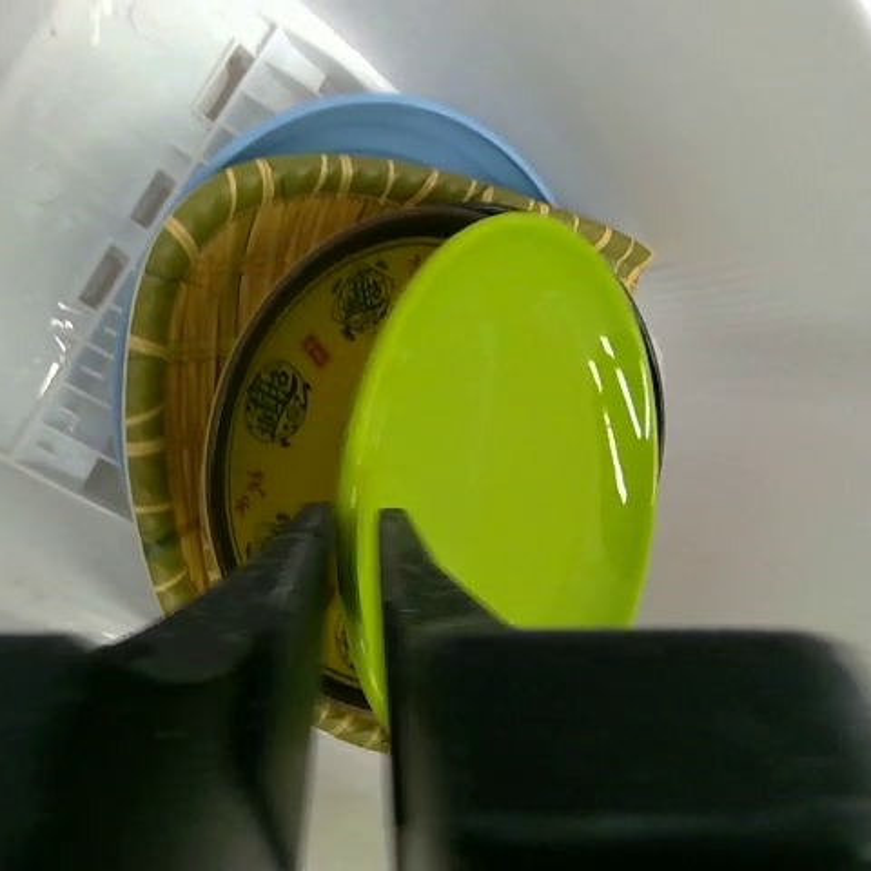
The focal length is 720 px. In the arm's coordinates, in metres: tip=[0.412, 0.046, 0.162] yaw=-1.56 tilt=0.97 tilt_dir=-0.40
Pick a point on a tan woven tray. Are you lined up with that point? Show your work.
Tan woven tray: pixel (175, 363)
Spot straight below the gripper: (352, 522)
Offset right in the picture ≈ -0.020 m
Offset up in the picture ≈ 0.037 m
Picture right, in the arm's axes = (cos(yaw), sin(yaw)) = (cos(-1.56), sin(-1.56)) = (0.011, -1.000)
Picture up, in the arm's axes = (-sin(yaw), cos(yaw)) = (1.000, 0.011)
Move = offset right × picture right + offset up × picture up = -0.020 × (0.011, -1.000) + 0.037 × (1.000, 0.011) = (0.037, 0.020) m
Goal = tip + move = (0.412, 0.046) + (0.037, 0.020) = (0.449, 0.066) m
Distance to move = √(0.037² + 0.020²) = 0.042 m
Lined up (within 0.02 m)? 0.042 ≥ 0.02, so no
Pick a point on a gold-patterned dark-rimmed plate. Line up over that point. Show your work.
Gold-patterned dark-rimmed plate: pixel (287, 409)
Spot straight below the gripper: (352, 522)
Offset right in the picture ≈ 0.005 m, after correcting for the viewing angle (in raw pixels, the point is left of the landing spot)
Offset up in the picture ≈ 0.025 m
Picture right, in the arm's axes = (cos(yaw), sin(yaw)) = (cos(-1.56), sin(-1.56)) = (0.011, -1.000)
Picture up, in the arm's axes = (-sin(yaw), cos(yaw)) = (1.000, 0.011)
Move = offset right × picture right + offset up × picture up = 0.005 × (0.011, -1.000) + 0.025 × (1.000, 0.011) = (0.025, -0.005) m
Goal = tip + move = (0.412, 0.046) + (0.025, -0.005) = (0.437, 0.041) m
Distance to move = √(0.025² + (-0.005)²) = 0.025 m
Lined up before moving (within 0.02 m)? 0.025 ≥ 0.02, so no
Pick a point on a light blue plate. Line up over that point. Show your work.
Light blue plate: pixel (356, 131)
Spot straight below the gripper: (352, 522)
Offset right in the picture ≈ 0.037 m
Offset up in the picture ≈ 0.114 m
Picture right, in the arm's axes = (cos(yaw), sin(yaw)) = (cos(-1.56), sin(-1.56)) = (0.011, -1.000)
Picture up, in the arm's axes = (-sin(yaw), cos(yaw)) = (1.000, 0.011)
Move = offset right × picture right + offset up × picture up = 0.037 × (0.011, -1.000) + 0.114 × (1.000, 0.011) = (0.114, -0.036) m
Goal = tip + move = (0.412, 0.046) + (0.114, -0.036) = (0.526, 0.010) m
Distance to move = √(0.114² + (-0.036)²) = 0.120 m
Lined up before moving (within 0.02 m)? 0.120 ≥ 0.02, so no
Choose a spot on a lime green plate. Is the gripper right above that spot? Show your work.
Lime green plate: pixel (519, 418)
Spot straight below the gripper: (352, 522)
Offset right in the picture ≈ 0.064 m
Offset up in the picture ≈ 0.022 m
Picture right, in the arm's axes = (cos(yaw), sin(yaw)) = (cos(-1.56), sin(-1.56)) = (0.011, -1.000)
Picture up, in the arm's axes = (-sin(yaw), cos(yaw)) = (1.000, 0.011)
Move = offset right × picture right + offset up × picture up = 0.064 × (0.011, -1.000) + 0.022 × (1.000, 0.011) = (0.023, -0.064) m
Goal = tip + move = (0.412, 0.046) + (0.023, -0.064) = (0.435, -0.018) m
Distance to move = √(0.023² + (-0.064)²) = 0.068 m
Lined up (within 0.02 m)? 0.068 ≥ 0.02, so no
